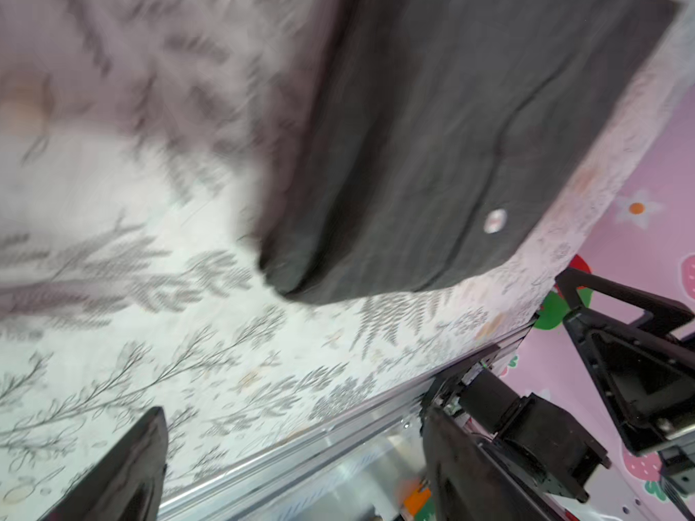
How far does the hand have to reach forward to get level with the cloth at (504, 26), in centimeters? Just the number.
6.1
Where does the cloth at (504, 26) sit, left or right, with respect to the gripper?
right
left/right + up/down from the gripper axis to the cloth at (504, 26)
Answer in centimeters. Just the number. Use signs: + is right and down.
(6.7, -9.2)
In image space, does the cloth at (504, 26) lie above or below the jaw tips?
above
